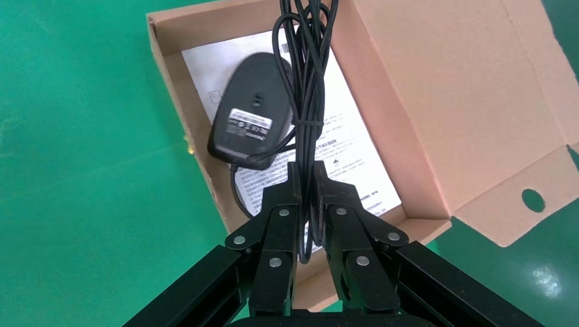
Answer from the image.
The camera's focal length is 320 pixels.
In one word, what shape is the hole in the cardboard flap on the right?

Round

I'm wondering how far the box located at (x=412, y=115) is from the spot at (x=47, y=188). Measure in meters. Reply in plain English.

The distance from the spot at (x=47, y=188) to the box located at (x=412, y=115) is 0.296 metres.

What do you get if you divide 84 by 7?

12

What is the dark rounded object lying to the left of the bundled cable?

A computer mouse

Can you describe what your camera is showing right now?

My black gripper is holding a bundled black cord over an open cardboard box that has a black computer mouse and a printed white sheet in it, on a green surface.

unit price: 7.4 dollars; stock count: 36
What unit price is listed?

7.4 dollars

